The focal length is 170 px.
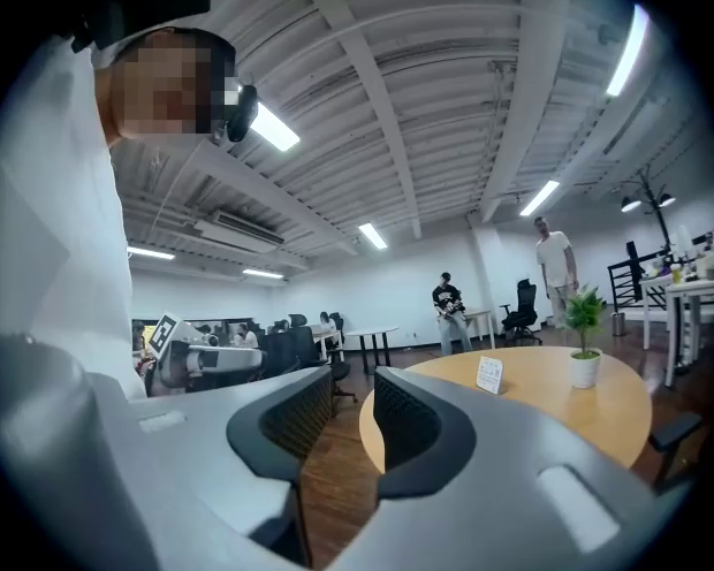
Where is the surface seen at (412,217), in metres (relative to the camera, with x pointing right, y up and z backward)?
(1.070, 1.314, -3.115)

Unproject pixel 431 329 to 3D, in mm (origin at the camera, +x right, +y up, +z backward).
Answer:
(1815, -1087, -3993)

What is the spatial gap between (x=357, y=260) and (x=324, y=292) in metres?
1.433

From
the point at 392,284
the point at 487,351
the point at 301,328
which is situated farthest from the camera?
the point at 392,284

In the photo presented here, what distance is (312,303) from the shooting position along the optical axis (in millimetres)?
5405

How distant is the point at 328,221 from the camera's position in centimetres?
353.1

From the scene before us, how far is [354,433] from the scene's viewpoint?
55.74 inches

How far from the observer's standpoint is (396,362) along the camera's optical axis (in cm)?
331.6

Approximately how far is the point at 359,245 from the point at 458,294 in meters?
2.995

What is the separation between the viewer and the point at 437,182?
2.644 metres

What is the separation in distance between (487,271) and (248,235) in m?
5.056

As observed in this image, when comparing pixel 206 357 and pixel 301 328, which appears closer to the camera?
pixel 206 357

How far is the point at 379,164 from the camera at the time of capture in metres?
2.156

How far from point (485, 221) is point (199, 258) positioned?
7356 millimetres

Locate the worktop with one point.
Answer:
[532, 390]

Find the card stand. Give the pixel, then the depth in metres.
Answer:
[488, 373], 0.486 metres

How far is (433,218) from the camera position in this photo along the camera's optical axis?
13.031 feet

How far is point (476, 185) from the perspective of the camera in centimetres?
269.8

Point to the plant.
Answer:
(584, 328)

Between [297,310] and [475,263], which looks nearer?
[475,263]
